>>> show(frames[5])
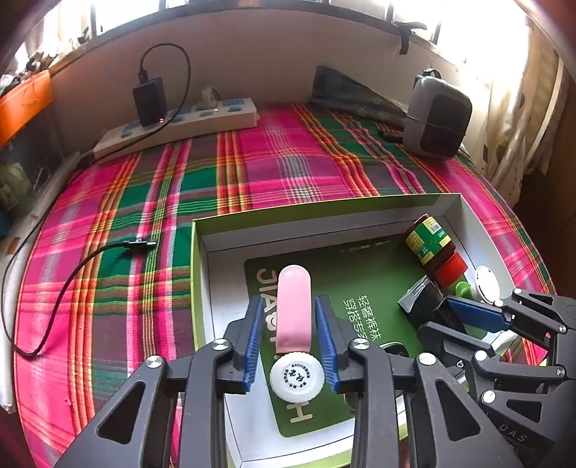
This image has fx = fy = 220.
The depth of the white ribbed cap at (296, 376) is 9.4 centimetres.
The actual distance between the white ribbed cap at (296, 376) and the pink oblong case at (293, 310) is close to 3.4 centimetres.
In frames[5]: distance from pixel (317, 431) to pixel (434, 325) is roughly 9.3 centimetres
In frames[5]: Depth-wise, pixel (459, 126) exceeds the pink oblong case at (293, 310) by 11.7 centimetres.
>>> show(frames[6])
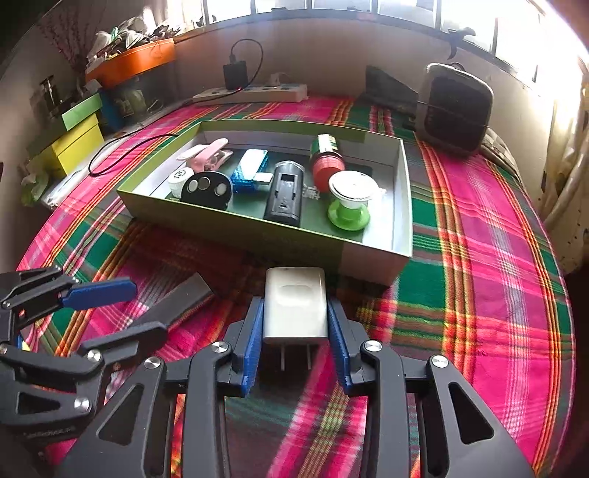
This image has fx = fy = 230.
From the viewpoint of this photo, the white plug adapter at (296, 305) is 10.8 centimetres away.
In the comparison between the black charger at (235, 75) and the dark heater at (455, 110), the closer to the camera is the dark heater.
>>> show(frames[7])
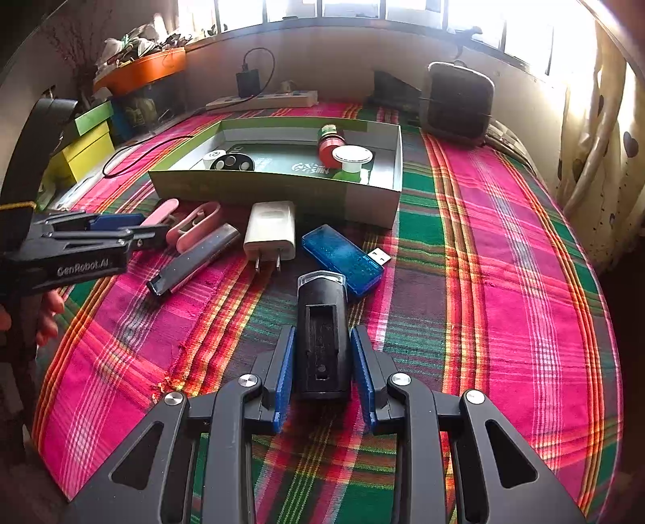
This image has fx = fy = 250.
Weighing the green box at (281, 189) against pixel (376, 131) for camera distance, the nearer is the green box at (281, 189).
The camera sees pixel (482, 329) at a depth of 12.6 centimetres.
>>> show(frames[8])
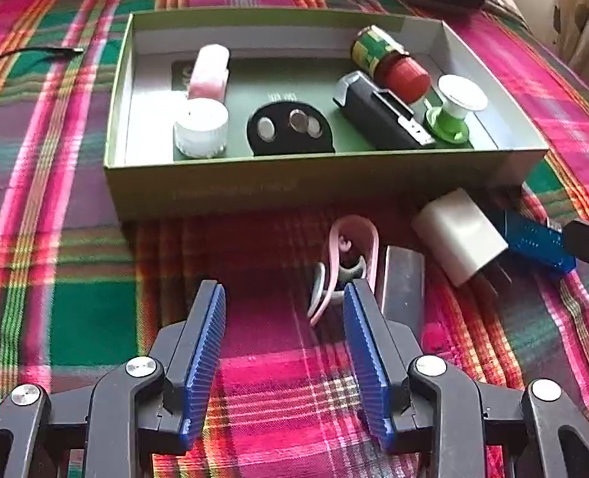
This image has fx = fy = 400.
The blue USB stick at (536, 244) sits 18.5 centimetres from the camera.
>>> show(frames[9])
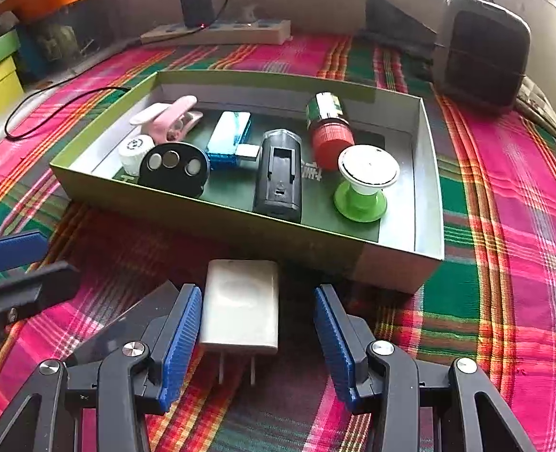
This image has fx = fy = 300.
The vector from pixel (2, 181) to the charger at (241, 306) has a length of 29.5 centimetres.
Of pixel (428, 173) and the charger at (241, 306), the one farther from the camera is pixel (428, 173).
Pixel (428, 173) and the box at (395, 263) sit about 7.1 centimetres from each other.
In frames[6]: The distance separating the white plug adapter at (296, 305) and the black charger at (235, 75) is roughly 48.7 centimetres.
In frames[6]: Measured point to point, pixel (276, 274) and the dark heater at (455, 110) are 32.6 centimetres apart.
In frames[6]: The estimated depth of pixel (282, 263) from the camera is 15.1 centimetres.
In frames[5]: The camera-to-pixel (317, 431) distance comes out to 9.0 centimetres.
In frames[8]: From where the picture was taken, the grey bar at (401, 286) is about 16.2 centimetres away.
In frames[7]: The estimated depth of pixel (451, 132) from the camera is 30.8 centimetres.
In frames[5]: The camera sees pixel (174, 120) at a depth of 24.5 centimetres.
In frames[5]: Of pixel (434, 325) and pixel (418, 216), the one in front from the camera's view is pixel (434, 325).
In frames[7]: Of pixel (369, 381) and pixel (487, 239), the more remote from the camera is pixel (487, 239).
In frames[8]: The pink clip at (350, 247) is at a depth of 16.4 centimetres.
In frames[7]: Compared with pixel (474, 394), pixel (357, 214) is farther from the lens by 11.5 centimetres.
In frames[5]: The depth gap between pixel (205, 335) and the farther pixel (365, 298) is 4.0 centimetres.
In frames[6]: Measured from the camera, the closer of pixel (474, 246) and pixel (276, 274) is pixel (276, 274).
